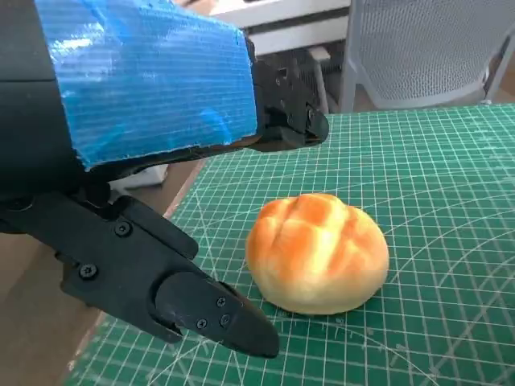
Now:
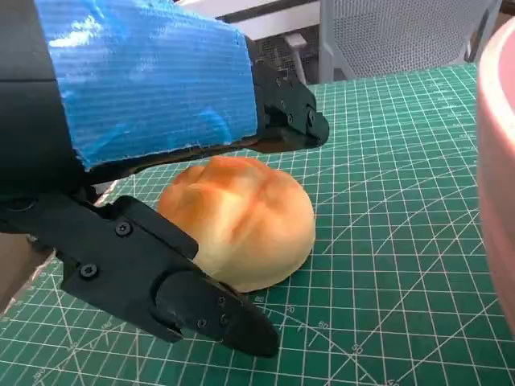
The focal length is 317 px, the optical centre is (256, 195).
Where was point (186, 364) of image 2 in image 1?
[283, 375]
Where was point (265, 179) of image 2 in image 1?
[349, 217]
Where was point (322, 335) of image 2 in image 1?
[401, 357]
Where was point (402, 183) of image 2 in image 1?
[455, 221]
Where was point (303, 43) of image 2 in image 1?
[326, 56]
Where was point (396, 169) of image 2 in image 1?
[447, 207]
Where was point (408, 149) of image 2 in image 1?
[456, 188]
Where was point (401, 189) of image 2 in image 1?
[455, 226]
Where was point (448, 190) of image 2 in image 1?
[499, 231]
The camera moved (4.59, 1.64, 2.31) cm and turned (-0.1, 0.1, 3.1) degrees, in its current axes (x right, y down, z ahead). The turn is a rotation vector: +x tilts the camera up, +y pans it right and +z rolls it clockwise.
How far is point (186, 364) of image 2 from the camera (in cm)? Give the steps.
Same point in image 1: (283, 375)
Lens distortion: small
Without the rotation = (283, 375) rotated by (0.1, -0.1, -3.1) degrees = (292, 373)
Shift in x = 292 − 186 = 106 px
Pixels from centre = 292 − 256 = 36 px
Depth = (focal length × move right − pixels from centre × move ahead) ÷ shift = (317 × 4.59 − 36 × 2.31) ÷ 106 = (1455.03 − 83.16) ÷ 106 = 1371.87 ÷ 106 = 12.9 cm
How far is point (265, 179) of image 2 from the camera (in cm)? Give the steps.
Same point in image 1: (349, 217)
Lens distortion: small
Without the rotation = (349, 217) rotated by (0.1, -0.1, -3.1) degrees = (349, 211)
Shift in x = 349 − 265 = 84 px
Pixels from centre = 349 − 256 = 93 px
Depth = (focal length × move right − pixels from centre × move ahead) ÷ shift = (317 × 4.59 − 93 × 2.31) ÷ 84 = (1455.03 − 214.83) ÷ 84 = 1240.2 ÷ 84 = 14.8 cm
